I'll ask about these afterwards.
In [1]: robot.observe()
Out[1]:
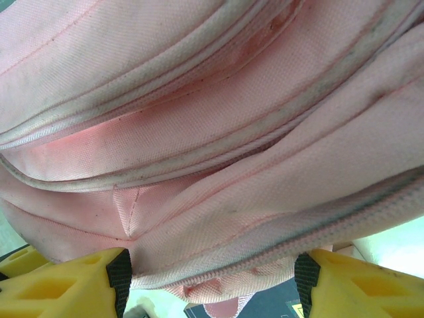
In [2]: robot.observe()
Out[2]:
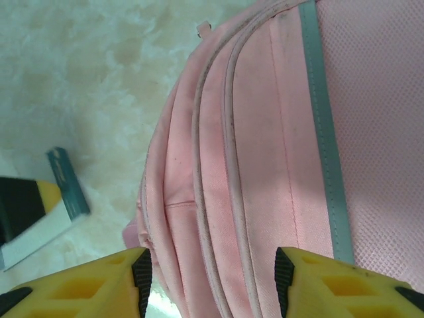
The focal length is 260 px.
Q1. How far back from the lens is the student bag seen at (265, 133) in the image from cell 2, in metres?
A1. 0.161 m

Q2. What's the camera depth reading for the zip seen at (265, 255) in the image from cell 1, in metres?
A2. 0.079 m

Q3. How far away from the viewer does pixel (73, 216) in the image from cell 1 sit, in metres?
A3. 0.130 m

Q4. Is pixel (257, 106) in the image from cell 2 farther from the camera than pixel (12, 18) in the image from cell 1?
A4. Yes

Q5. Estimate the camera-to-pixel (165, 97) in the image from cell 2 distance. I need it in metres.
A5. 0.284 m

